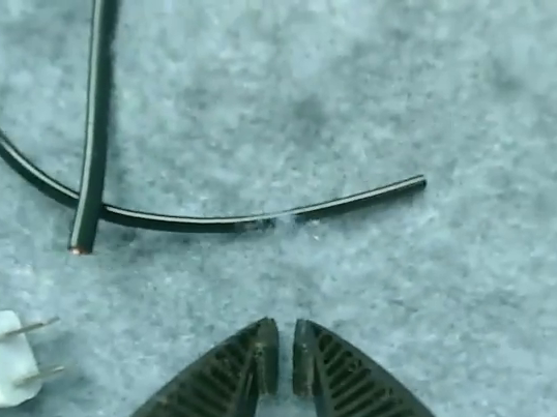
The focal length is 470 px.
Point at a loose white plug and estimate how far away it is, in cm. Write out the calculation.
Location: (3, 357)
Edge pixels: (17, 318), (17, 404)
Span in pixels = 404 - 318 = 86 px
Physical span ~ 2.2 cm
Depth = focal length * physical span / span in pixels = 470 * 2.2 / 86 = 12.0 cm
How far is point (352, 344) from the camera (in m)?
0.120
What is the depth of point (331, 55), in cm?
11.5
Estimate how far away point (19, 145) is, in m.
0.122
